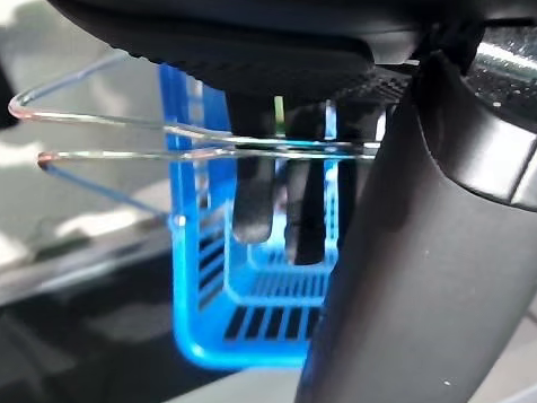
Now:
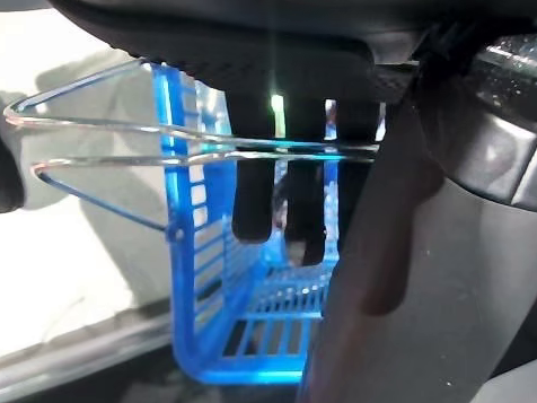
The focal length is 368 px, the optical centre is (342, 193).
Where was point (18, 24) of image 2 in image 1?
out of view
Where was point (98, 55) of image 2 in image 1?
out of view
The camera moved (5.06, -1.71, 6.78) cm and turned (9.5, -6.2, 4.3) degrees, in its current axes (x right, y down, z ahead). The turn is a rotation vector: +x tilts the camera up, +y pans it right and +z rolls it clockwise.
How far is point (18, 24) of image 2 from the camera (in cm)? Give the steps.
In image 1: out of view, so can't triangulate
Depth by eye ≈ 50.7 cm
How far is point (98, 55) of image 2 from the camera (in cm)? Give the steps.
In image 1: out of view, so can't triangulate
Depth by eye ≈ 53.3 cm
